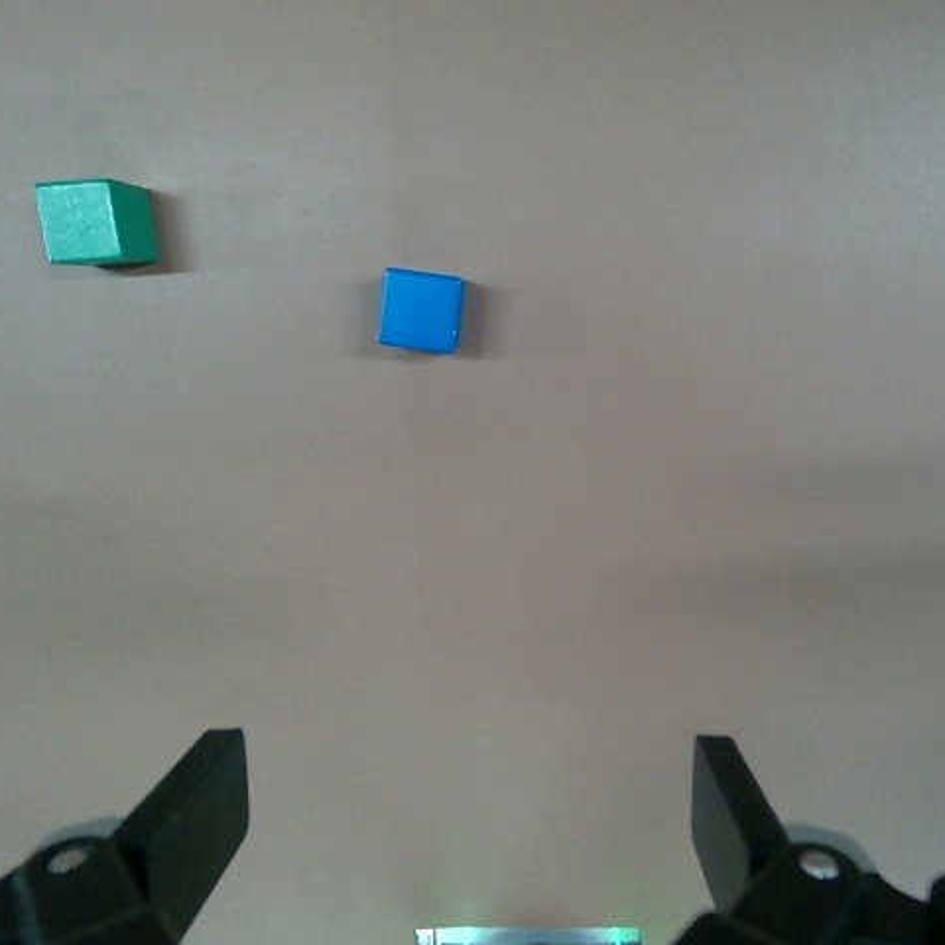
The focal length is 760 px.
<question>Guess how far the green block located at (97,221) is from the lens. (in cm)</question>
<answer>49.7cm</answer>
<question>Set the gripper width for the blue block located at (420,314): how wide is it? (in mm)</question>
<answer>51mm</answer>
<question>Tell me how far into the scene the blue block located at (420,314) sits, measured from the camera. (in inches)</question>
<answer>19.6in</answer>
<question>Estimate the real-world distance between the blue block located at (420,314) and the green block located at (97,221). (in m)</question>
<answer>0.222m</answer>
